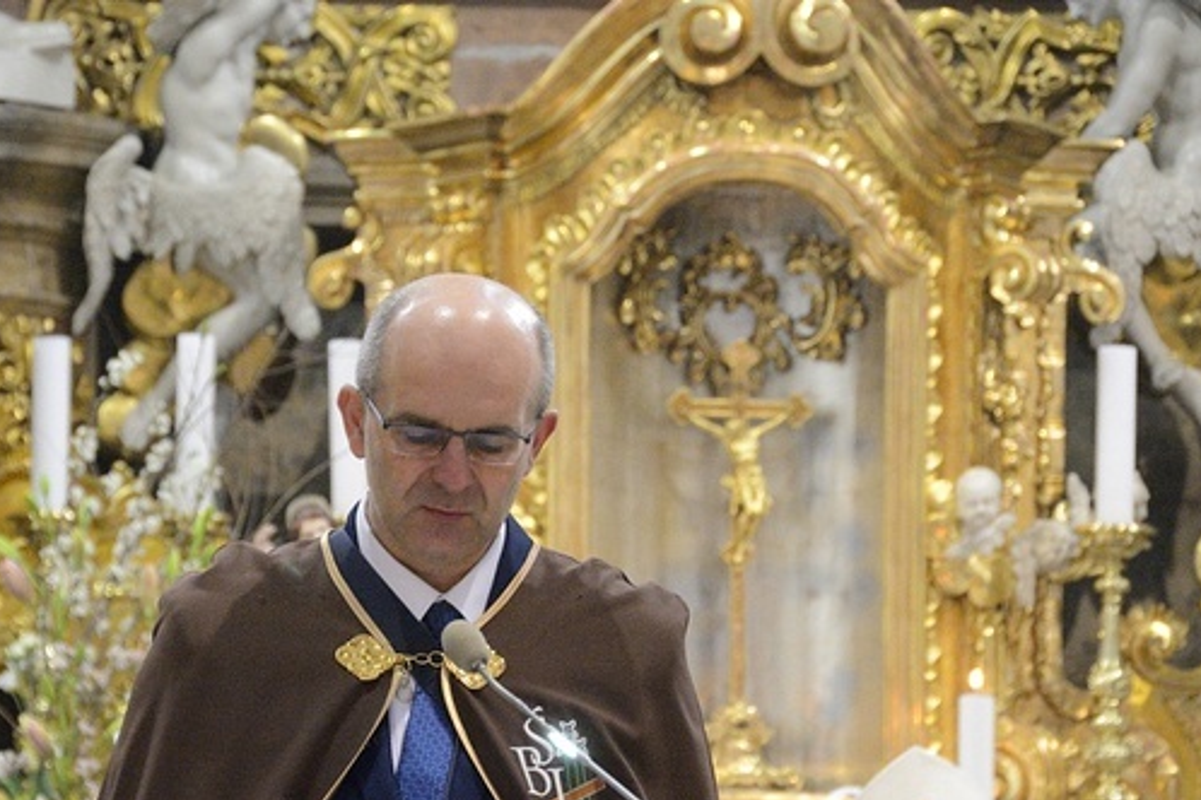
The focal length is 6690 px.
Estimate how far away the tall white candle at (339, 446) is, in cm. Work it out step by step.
Endpoints: (341, 337), (346, 516)
Physical size ≈ 39.7 cm
Size in pixels = sqrt((346 - 341)^2 + (516 - 337)^2) = 179 px
Depth = focal length * physical size / size in pixels = 6690 * 39.7 / 179 = 1483.8 cm
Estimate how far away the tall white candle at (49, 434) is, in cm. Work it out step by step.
Endpoints: (52, 334), (49, 512)
Physical size ≈ 40.3 cm
Size in pixels = sqrt((52 - 49)^2 + (512 - 334)^2) = 178 px
Depth = focal length * physical size / size in pixels = 6690 * 40.3 / 178 = 1514.6 cm
